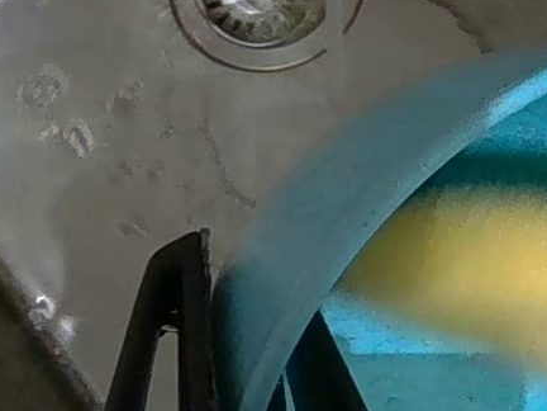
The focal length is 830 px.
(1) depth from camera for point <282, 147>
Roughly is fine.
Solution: Approximately 465 millimetres.
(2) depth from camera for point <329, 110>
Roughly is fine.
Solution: Approximately 473 millimetres.
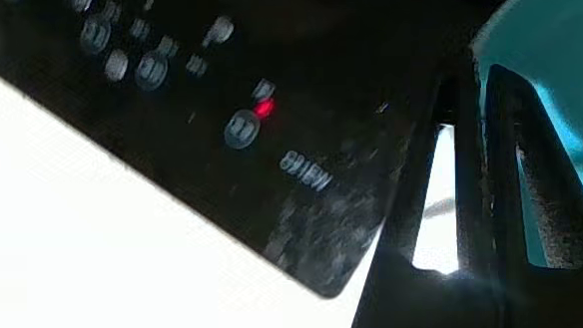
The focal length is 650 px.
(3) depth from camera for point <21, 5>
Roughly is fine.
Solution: Approximately 287 millimetres.
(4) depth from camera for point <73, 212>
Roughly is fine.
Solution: Approximately 301 millimetres.
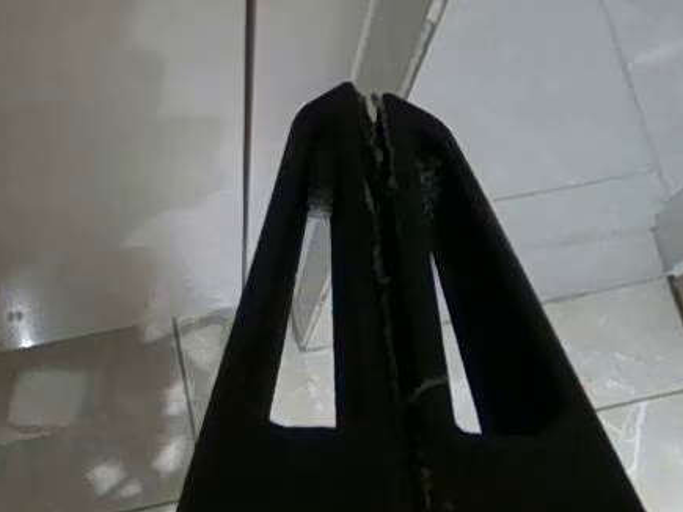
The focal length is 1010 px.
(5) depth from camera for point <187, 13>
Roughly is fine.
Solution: Approximately 388 millimetres.
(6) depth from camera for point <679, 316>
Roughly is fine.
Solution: Approximately 1067 millimetres.
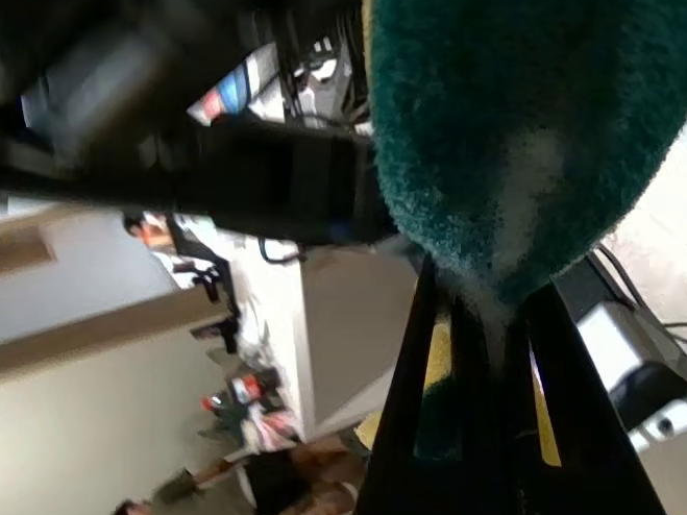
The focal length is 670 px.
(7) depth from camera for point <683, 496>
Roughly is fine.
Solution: Approximately 346 millimetres.
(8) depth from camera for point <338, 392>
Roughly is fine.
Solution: Approximately 1904 millimetres.
